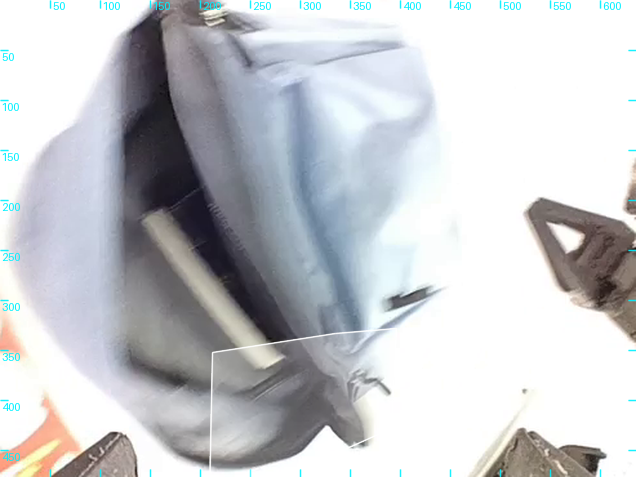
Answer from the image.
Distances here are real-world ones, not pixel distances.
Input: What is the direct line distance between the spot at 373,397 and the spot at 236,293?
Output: 19.3 cm
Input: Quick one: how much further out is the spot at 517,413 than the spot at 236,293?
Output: 29.1 cm
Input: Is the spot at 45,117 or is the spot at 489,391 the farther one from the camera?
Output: the spot at 489,391
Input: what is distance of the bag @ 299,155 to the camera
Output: 31.2 cm
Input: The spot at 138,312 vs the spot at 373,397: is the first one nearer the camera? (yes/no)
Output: yes
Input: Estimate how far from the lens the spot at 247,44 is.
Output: 28.6 cm
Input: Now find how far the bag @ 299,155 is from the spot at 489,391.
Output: 45.9 cm
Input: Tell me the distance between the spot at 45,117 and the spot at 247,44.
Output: 15.7 cm
